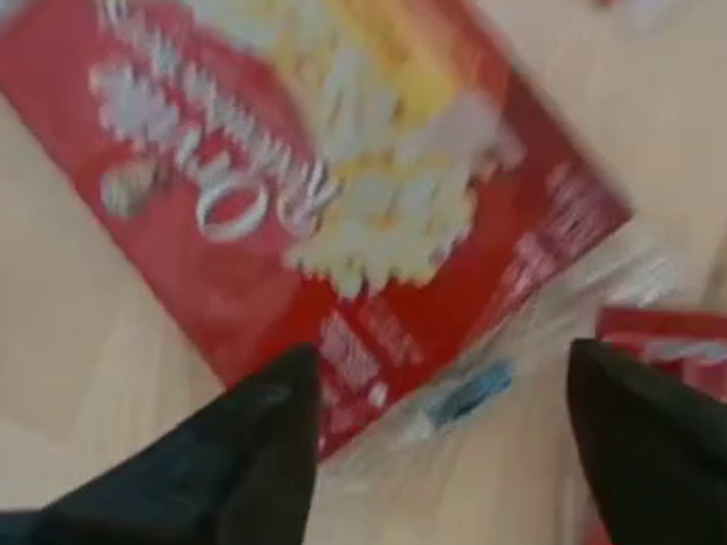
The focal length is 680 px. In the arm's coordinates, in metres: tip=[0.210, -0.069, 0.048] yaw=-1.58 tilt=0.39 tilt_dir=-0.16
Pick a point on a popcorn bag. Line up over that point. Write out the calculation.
Popcorn bag: pixel (262, 135)
Going straight down, the gripper lands at: (412, 345)
Gap right in the image ~ -0.035 m
Gap up in the image ~ 0.050 m
Image right, in the arm's axes = (cos(yaw), sin(yaw)) = (cos(-1.58), sin(-1.58)) = (-0.009, -1.000)
Image up, in the arm's axes = (-sin(yaw), cos(yaw)) = (1.000, -0.009)
Move = gap right * image right + gap up * image up = -0.035 * (-0.009, -1.000) + 0.050 * (1.000, -0.009) = (0.050, 0.035) m
Target = tip + move = (0.210, -0.069) + (0.050, 0.035) = (0.260, -0.034) m
Distance to move = sqrt(0.050**2 + 0.035**2) = 0.061 m
Lined up before the move (within 0.02 m)? 0.061 >= 0.02, so no
